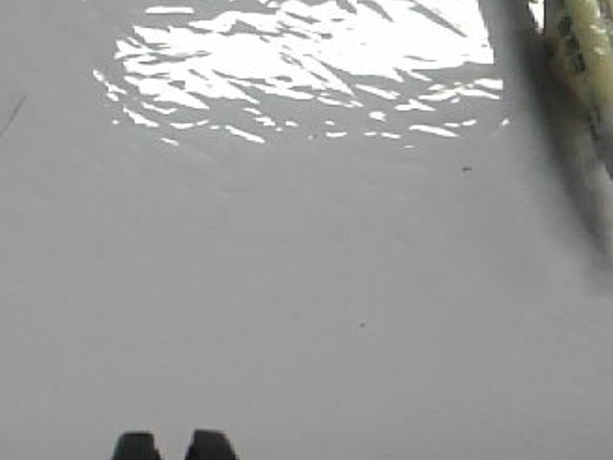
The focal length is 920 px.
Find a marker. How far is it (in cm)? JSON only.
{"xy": [591, 40], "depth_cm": 28.2}
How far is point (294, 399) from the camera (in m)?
0.27
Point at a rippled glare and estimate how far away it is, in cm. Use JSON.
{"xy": [251, 64], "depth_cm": 30.5}
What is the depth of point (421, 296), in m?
0.28
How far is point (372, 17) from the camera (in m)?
0.31
